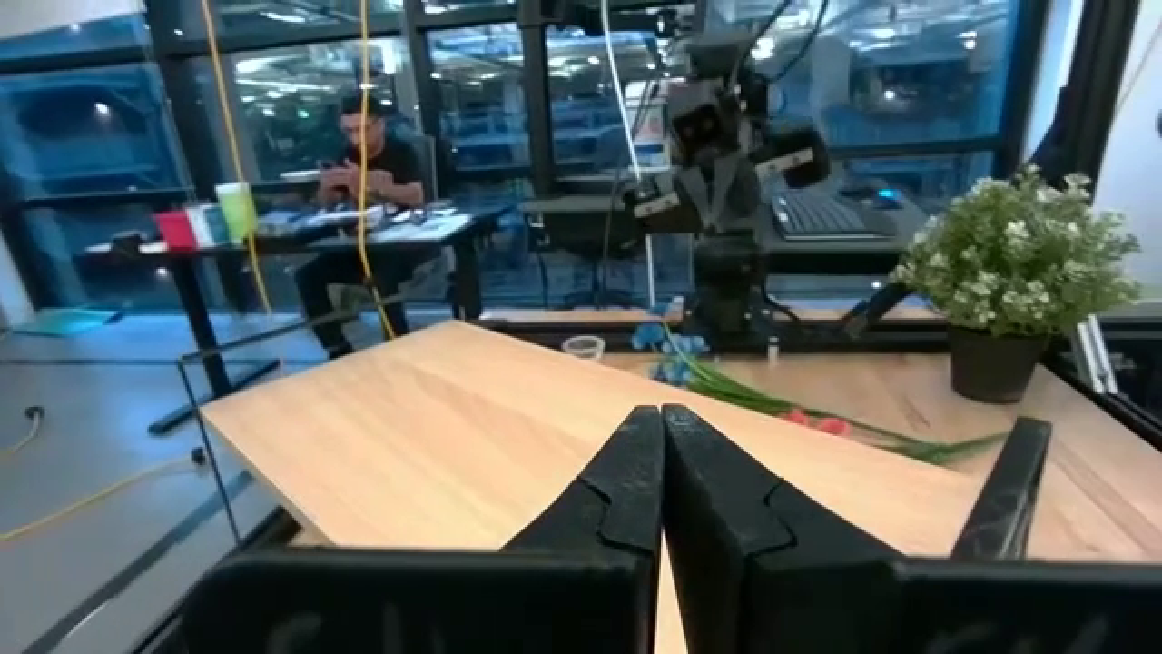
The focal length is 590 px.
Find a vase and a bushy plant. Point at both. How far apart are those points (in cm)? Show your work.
Vase: pixel (994, 360), depth ≈ 57.1 cm
Bushy plant: pixel (1010, 262), depth ≈ 52.0 cm
Offset across the image ≈ 9.3 cm
Depth offset = 57.1 − 52.0 = 5.1 cm
Total distance = √(offset across the image² + depth offset²) = √(9.3² + 5.1²) = 10.6 cm
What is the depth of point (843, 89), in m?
3.152
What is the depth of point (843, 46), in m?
3.087
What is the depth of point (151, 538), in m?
1.768
